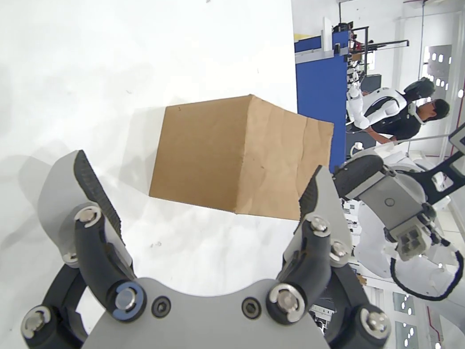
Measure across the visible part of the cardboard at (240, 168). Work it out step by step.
Physical span ≈ 7.7 cm
Edges: (232, 212), (254, 96)
Span in the image = sqrt((254 - 232)^2 + (212 - 96)^2) = 118 px
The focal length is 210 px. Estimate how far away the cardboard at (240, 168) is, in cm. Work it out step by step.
Distance from the camera = focal length * physical span / span in the image = 210 * 7.7 / 118 = 13.7 cm
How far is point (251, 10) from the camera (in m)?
0.33
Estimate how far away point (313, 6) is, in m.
4.15
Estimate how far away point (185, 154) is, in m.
0.16
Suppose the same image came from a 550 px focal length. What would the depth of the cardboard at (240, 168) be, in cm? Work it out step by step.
Distance from the camera = focal length * physical span / span in the image = 550 * 7.7 / 118 = 35.9 cm
